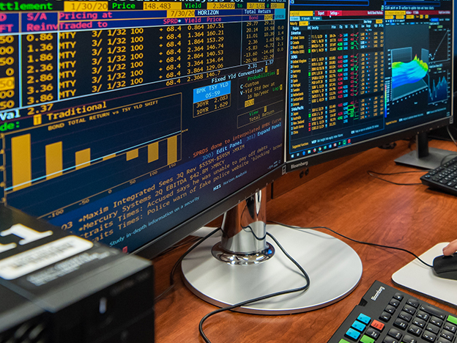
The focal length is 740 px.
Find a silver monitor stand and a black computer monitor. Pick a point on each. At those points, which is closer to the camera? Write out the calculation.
Silver monitor stand: at (269, 264), depth ≈ 124.7 cm
Black computer monitor: at (117, 86), depth ≈ 94.5 cm
Depths: 94.5 < 124.7
Answer: black computer monitor
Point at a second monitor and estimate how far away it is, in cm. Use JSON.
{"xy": [365, 64], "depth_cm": 158.0}
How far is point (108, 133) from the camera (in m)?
0.94
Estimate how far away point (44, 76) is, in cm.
85.7
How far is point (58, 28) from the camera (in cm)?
86.8
